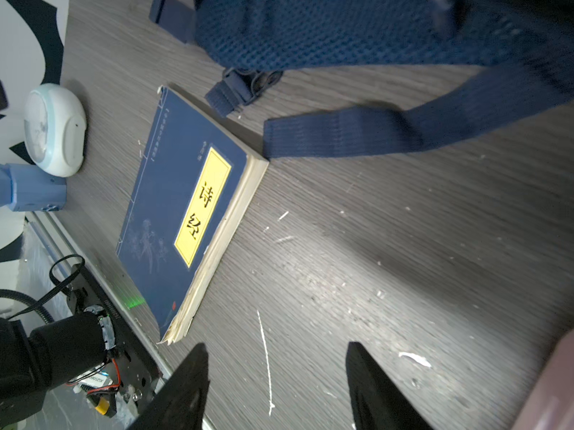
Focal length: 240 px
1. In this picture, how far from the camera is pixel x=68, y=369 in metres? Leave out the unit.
0.250
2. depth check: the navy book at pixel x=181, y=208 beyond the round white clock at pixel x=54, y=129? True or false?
False.
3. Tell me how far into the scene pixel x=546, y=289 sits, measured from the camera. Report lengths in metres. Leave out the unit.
0.108
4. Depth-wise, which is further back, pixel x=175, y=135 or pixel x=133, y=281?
pixel x=133, y=281
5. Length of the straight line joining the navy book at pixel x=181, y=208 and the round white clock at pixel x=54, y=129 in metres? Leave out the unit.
0.222
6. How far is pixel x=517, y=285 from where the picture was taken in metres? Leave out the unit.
0.113
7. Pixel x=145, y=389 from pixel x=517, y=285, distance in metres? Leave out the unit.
0.331
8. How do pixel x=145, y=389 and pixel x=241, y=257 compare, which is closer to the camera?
pixel x=241, y=257
